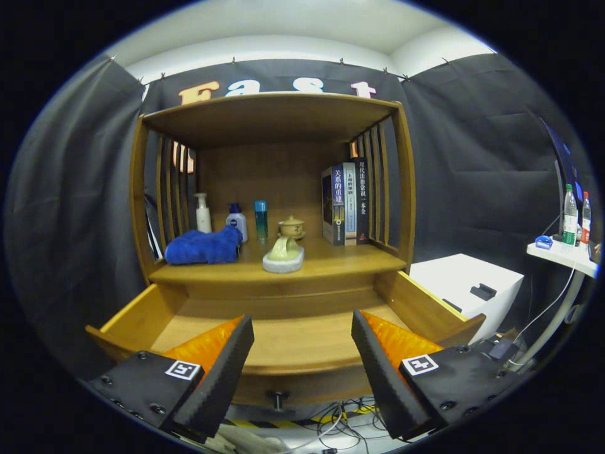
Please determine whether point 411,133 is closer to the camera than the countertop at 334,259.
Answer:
no
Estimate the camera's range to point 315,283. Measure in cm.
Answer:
49 centimeters from the camera.
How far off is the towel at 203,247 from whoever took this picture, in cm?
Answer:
Looks like 41 centimeters.
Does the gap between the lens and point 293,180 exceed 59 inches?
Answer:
no
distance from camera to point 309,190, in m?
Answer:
0.71 meters, roughly.
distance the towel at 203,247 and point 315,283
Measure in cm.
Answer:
I'd say 28 centimeters.
